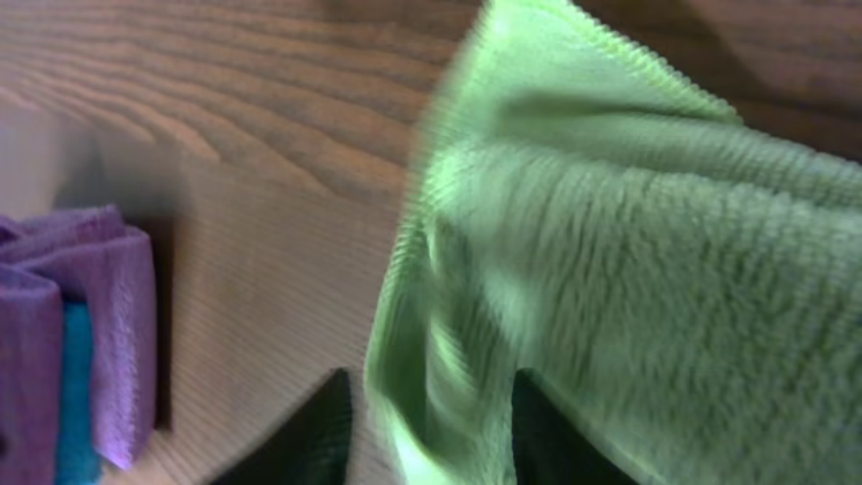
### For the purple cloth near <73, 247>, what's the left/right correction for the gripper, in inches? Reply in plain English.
From here, 7.1 inches left.

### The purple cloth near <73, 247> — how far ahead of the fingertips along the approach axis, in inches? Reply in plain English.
About 5.0 inches.

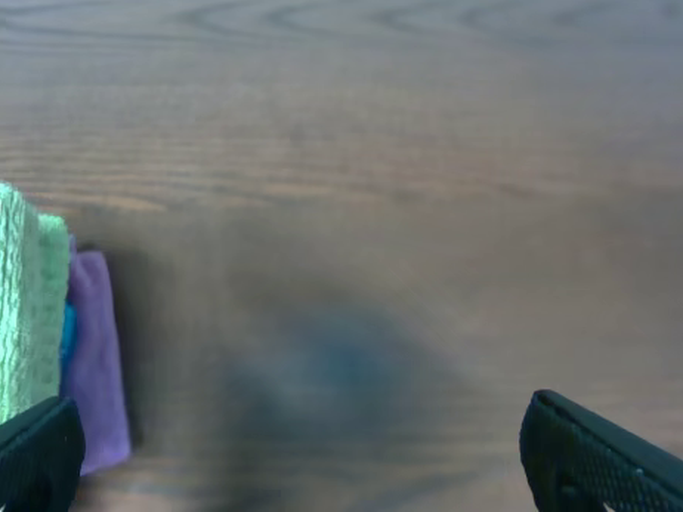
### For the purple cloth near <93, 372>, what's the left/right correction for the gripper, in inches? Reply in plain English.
From here, 3.8 inches left.

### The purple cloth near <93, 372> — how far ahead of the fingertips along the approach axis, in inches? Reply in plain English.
About 4.4 inches.

